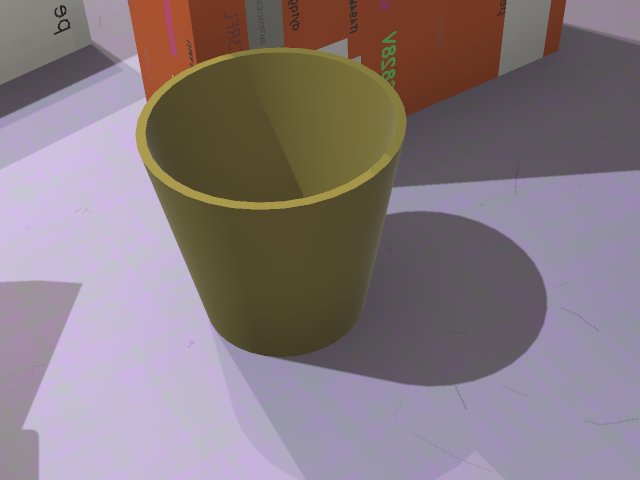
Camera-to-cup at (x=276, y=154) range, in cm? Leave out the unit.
34.0
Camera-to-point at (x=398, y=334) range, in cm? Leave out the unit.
32.9
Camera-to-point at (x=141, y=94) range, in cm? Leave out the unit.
43.9
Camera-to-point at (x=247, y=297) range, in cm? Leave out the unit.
29.7
